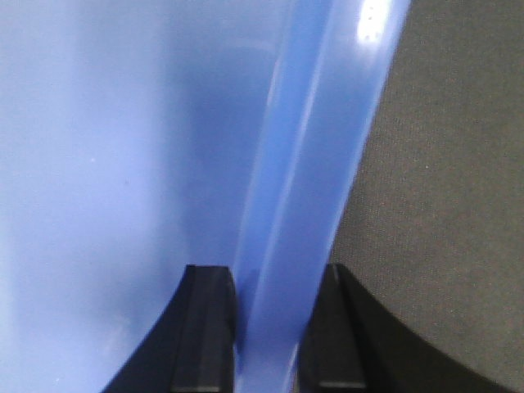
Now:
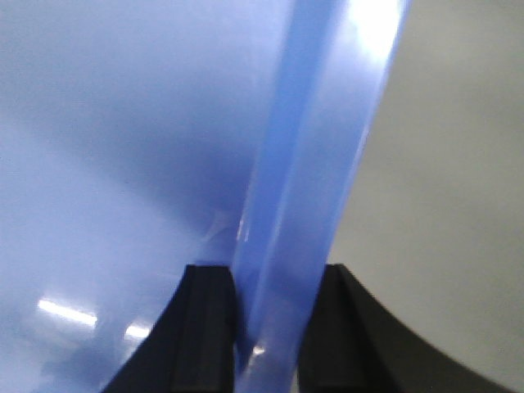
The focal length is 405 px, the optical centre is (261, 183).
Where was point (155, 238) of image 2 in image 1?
[157, 240]
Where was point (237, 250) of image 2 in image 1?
[238, 251]
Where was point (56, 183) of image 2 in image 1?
[59, 185]
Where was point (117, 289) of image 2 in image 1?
[119, 290]
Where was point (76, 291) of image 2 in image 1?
[79, 292]
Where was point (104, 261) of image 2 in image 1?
[106, 262]
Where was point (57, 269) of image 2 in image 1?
[60, 270]
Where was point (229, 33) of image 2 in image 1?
[230, 36]
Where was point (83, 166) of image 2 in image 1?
[86, 168]
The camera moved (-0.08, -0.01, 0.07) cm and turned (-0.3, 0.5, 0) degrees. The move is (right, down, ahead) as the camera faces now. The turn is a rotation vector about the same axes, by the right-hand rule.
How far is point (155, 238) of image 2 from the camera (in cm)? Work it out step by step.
Same point in image 1: (157, 240)
Lens distortion: small
With the camera's turn undone = (157, 240) rotated by (0.3, -0.5, 0) degrees = (153, 238)
Parallax in x = 153 − 155 = -2 px, too small to triangulate
Estimated depth ≈ 14.0 cm
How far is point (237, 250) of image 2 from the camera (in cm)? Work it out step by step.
Same point in image 1: (238, 251)
Lens distortion: small
With the camera's turn undone = (238, 251) rotated by (0.3, -0.5, 0) degrees = (234, 249)
Parallax in x = 234 − 237 = -3 px, too small to triangulate
Estimated depth ≈ 13.9 cm
